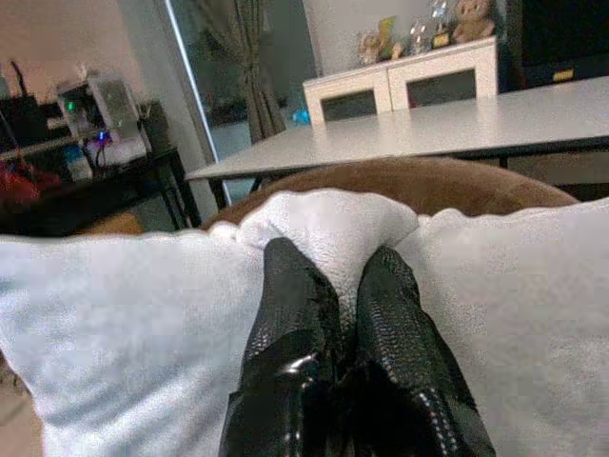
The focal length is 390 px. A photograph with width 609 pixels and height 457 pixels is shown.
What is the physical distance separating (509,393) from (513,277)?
2.8cm

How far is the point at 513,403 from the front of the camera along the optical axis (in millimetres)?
90

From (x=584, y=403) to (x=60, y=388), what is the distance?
0.398 feet

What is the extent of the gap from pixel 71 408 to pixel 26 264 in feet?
0.117

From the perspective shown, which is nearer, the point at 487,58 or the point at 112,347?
the point at 112,347

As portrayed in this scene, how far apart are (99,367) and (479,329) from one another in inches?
3.54

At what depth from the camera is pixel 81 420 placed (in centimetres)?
9.1

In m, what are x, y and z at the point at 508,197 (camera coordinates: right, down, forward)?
(0.317, -0.043, 0.598)

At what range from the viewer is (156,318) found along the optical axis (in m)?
0.087

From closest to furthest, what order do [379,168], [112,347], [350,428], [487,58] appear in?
[350,428], [112,347], [379,168], [487,58]

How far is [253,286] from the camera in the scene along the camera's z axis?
0.095m

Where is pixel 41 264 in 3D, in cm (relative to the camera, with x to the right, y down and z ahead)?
(-6.1, 0.9, 9.0)

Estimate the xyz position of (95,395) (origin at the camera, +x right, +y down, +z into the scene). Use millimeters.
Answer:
(-48, 39, 89)

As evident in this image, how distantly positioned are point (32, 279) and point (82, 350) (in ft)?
0.067

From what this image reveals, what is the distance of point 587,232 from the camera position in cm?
10.5

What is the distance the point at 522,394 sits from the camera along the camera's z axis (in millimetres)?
90

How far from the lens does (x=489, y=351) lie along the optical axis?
0.305ft

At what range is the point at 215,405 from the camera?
3.52 inches

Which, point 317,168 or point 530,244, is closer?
point 530,244

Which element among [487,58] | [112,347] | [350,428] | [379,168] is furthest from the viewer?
[487,58]

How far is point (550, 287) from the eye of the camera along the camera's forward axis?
96 mm

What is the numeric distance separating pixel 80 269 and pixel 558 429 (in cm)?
11.6

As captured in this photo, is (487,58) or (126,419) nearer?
(126,419)
